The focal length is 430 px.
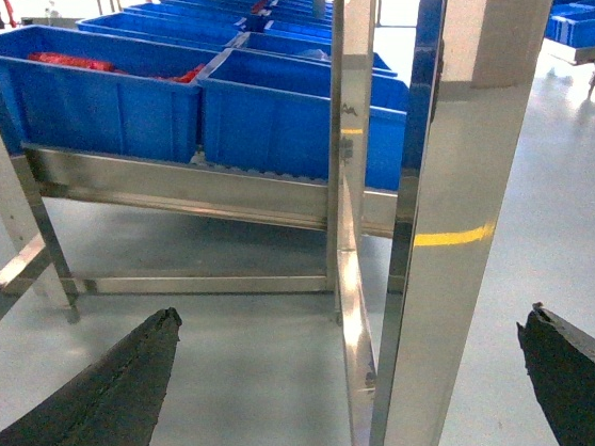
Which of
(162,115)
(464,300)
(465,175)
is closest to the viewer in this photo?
(465,175)

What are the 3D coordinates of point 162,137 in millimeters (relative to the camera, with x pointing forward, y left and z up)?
(857, 269, 172)

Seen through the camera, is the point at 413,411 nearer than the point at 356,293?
Yes

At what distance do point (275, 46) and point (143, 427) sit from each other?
1468 mm

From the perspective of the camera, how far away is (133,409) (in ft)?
0.28

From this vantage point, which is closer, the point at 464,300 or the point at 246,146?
the point at 464,300

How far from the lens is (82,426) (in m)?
0.07

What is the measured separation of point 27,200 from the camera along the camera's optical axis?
0.76 meters

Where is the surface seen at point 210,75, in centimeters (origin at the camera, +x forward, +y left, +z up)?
(83.0, 16.8, 28.8)

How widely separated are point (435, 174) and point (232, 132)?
2.357 feet

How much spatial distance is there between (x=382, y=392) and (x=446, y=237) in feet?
0.42

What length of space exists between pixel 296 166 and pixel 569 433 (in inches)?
32.88

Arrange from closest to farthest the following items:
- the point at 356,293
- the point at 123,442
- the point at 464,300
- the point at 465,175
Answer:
the point at 123,442 → the point at 465,175 → the point at 464,300 → the point at 356,293

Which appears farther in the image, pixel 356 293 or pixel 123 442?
pixel 356 293

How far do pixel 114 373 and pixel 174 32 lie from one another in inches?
63.19

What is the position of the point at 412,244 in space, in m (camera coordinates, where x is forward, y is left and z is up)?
(0.199, -0.054, -0.010)

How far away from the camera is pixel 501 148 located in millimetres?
173

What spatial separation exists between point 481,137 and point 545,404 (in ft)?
0.37

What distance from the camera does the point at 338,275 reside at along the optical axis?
0.76 metres

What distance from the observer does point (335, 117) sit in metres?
0.74

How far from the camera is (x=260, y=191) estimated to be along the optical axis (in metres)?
0.87

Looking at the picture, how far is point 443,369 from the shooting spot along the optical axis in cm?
24.0

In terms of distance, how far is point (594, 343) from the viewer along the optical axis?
7.9 centimetres
